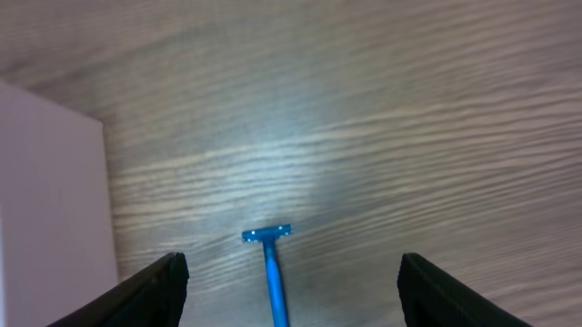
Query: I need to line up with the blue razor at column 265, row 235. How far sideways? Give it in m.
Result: 0.019 m to the left
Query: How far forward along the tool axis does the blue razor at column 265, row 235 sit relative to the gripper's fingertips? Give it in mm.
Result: 124 mm
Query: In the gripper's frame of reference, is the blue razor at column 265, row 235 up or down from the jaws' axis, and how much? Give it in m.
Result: 0.084 m down
